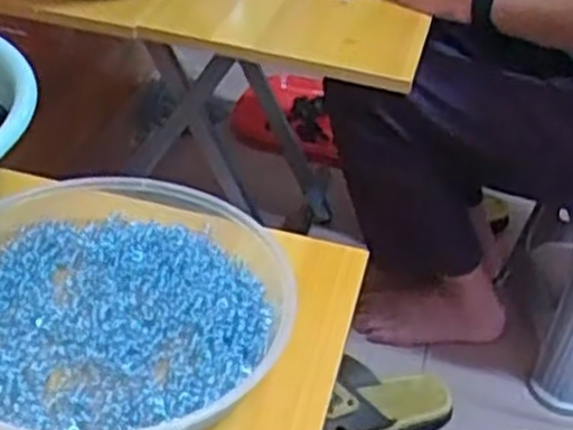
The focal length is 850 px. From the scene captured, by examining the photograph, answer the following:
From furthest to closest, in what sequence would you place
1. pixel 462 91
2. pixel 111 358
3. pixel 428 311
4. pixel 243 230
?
pixel 428 311, pixel 462 91, pixel 243 230, pixel 111 358

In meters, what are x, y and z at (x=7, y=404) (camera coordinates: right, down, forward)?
(-0.153, 0.104, 0.466)

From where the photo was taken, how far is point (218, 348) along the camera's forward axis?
51.2 cm

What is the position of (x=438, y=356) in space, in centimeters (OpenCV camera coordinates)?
(21.6, 20.2, 121.9)

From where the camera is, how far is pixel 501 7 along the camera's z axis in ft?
2.812

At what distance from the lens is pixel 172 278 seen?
557 mm

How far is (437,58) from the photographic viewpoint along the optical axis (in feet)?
3.240

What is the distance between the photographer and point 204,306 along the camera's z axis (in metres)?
0.538

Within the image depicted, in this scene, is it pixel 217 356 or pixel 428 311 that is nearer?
pixel 217 356

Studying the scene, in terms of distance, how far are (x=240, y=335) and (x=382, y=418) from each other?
0.603 meters

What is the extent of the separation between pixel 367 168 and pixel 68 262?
0.580 m

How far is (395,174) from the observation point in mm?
1096

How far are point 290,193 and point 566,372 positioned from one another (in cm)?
63.8

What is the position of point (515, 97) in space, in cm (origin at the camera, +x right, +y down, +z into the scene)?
(26.7, -13.7, 99.2)

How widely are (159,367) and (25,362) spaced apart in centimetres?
7.8

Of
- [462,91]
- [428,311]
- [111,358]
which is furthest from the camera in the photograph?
[428,311]

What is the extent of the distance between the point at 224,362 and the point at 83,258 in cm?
13.4

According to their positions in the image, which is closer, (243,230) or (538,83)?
(243,230)

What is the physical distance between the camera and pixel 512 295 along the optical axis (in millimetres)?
1367

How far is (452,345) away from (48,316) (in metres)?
0.816

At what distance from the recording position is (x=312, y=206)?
4.635 feet

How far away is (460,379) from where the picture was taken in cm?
113.3
